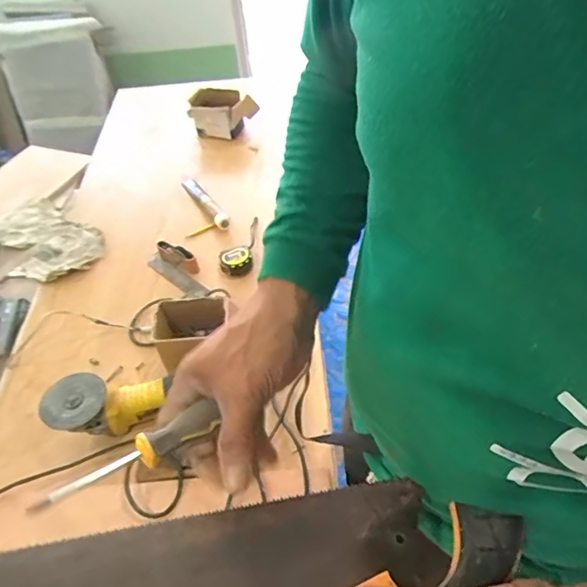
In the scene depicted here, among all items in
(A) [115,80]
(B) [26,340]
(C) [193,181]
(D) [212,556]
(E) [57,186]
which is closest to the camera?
(D) [212,556]

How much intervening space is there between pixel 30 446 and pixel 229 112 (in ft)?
3.213

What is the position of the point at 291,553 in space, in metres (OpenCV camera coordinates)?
(-0.001, 0.177, 0.331)

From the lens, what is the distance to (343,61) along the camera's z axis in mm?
379

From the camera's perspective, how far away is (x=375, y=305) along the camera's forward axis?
0.318 m

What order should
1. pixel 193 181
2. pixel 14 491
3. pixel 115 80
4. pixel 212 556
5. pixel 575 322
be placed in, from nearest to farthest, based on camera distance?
pixel 575 322, pixel 212 556, pixel 14 491, pixel 193 181, pixel 115 80

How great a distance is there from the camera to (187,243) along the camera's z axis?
111.2cm

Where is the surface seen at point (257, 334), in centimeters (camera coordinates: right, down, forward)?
(-2.6, 2.9, 34.6)

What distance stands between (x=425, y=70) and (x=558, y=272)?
0.320 feet

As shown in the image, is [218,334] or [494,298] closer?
[494,298]

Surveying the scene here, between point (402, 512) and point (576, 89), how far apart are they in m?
0.292

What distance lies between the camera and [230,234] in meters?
1.173

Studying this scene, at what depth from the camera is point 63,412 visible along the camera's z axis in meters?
0.745

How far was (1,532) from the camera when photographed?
2.400 feet

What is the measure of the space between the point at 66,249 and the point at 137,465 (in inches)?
23.16

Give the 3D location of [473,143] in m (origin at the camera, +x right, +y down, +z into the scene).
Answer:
(0.072, -0.060, 0.188)

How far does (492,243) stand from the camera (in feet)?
0.654

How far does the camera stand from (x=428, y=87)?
0.645 feet

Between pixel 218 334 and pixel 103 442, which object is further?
pixel 103 442

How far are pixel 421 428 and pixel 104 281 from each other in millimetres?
906

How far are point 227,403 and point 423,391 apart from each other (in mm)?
134

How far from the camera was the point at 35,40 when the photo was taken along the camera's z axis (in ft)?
5.402
